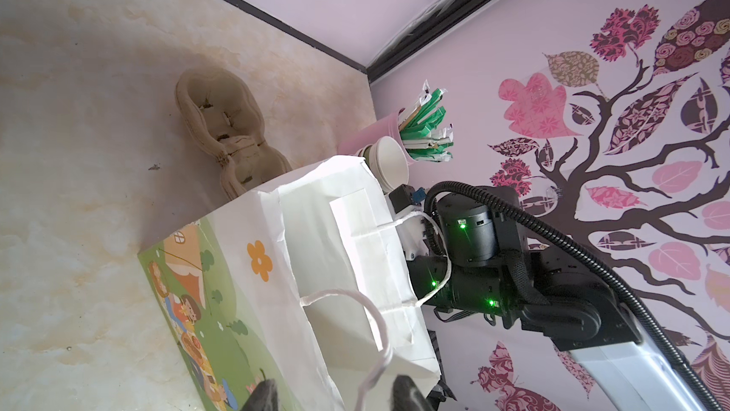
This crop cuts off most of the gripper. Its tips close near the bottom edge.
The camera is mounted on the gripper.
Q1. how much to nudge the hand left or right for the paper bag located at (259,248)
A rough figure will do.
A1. Close to 5 centimetres to the left.

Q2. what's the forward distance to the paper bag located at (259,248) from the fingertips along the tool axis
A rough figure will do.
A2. Roughly 10 centimetres ahead of the tips.

